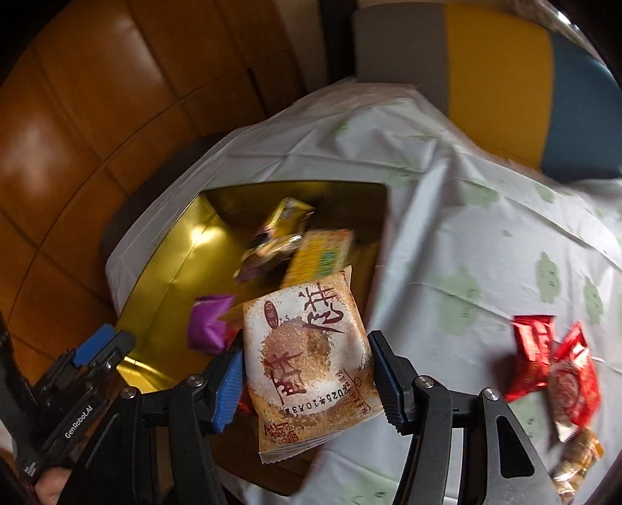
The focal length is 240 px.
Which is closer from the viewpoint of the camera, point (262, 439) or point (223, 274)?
point (262, 439)

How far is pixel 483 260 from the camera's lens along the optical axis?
19.5 centimetres

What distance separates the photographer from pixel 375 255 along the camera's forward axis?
0.229 meters

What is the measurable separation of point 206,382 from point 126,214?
0.729 meters

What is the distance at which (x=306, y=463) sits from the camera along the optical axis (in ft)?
0.469

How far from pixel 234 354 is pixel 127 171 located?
35.27 inches

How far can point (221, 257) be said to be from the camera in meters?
0.293

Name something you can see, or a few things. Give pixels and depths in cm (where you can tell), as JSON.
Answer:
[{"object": "brown-and-white pastry packet", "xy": [306, 357], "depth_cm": 9.8}, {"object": "small orange snack", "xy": [579, 458]}, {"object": "white smiley tablecloth", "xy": [485, 232], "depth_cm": 20.8}]

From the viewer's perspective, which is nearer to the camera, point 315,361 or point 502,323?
point 315,361

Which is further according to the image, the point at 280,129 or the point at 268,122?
the point at 268,122

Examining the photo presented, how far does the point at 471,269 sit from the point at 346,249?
0.127 m

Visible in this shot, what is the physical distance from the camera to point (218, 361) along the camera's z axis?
0.086 meters

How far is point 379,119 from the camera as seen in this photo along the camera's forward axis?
375mm

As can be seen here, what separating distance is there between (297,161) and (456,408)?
0.390 metres

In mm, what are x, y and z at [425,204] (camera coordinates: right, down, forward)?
(137, -78, 249)

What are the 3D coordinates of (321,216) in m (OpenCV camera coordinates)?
(0.014, -0.063, 0.273)

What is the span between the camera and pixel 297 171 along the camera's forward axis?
35.1 centimetres

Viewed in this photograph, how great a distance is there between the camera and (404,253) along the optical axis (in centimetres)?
22.5
